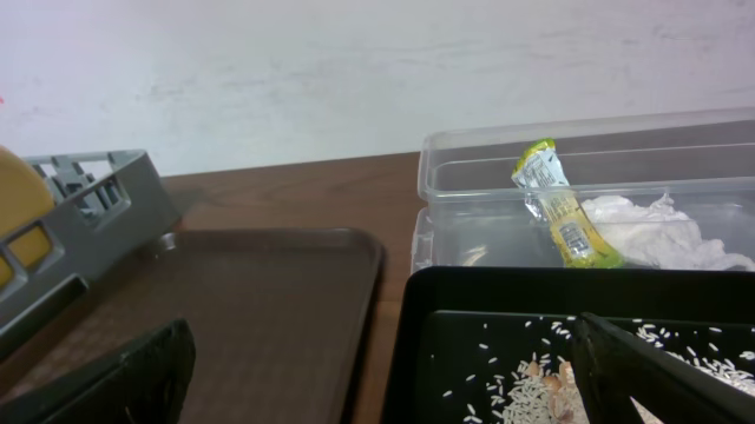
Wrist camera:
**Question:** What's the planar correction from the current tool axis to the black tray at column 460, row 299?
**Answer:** 6.9 cm to the right and 12.5 cm down

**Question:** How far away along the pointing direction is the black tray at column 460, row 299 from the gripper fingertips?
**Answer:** ~18.3 cm

